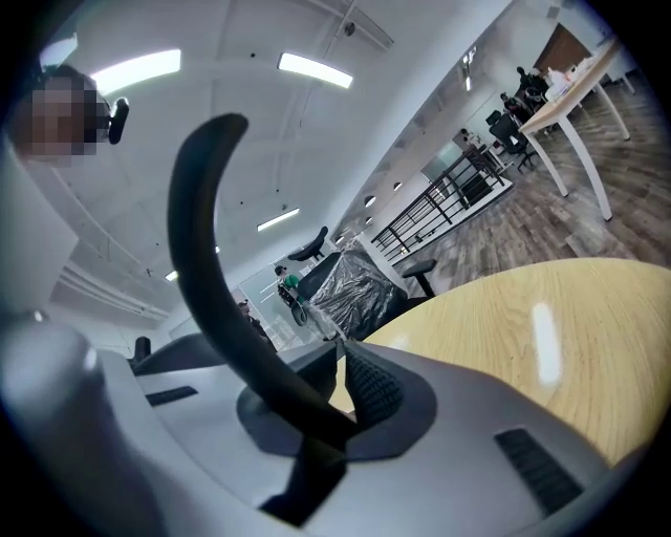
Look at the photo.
Less than 5.5 ft from the camera: is that where point (297, 165) is?
Nope.
Estimate the camera's range to point (254, 235). (Unit: feet)
15.0
Measure how far point (230, 279) and point (337, 126) are from each other. (Unit: feet)
15.7
Seen from the camera, which is farther off, point (230, 279) or point (337, 126)?
point (230, 279)
